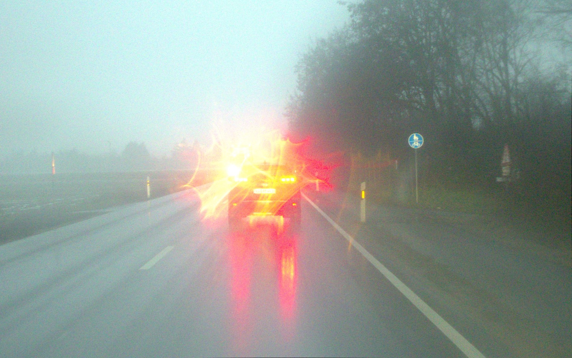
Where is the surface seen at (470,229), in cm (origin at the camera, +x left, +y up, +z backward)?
(-500, -144, -2744)

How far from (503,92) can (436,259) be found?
96.3 feet

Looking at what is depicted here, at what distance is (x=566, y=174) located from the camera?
926 inches

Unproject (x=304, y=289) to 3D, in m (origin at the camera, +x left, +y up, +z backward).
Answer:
(-0.47, -2.59, -23.39)

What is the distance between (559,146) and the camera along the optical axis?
23.6 m

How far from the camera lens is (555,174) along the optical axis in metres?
25.6

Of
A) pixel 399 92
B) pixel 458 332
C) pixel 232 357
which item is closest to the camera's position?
pixel 232 357

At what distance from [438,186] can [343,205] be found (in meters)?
14.9

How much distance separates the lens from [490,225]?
93.9ft

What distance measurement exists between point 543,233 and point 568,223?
1406 millimetres

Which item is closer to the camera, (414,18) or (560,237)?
(560,237)

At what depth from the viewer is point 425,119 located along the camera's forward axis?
135ft

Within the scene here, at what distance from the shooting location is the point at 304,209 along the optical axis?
23.4 meters

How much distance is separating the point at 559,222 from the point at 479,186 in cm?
1987

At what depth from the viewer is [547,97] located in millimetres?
24523

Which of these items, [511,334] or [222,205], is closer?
[511,334]

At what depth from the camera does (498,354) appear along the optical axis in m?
7.91

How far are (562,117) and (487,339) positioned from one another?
13908 millimetres

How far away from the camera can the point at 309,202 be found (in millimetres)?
23448

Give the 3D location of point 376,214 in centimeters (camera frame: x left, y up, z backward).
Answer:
(-246, -104, -2708)

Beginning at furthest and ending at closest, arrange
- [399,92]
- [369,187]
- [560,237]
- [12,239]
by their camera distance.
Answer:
1. [399,92]
2. [369,187]
3. [560,237]
4. [12,239]

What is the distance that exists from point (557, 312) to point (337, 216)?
460 inches

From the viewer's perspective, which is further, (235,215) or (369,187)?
(369,187)
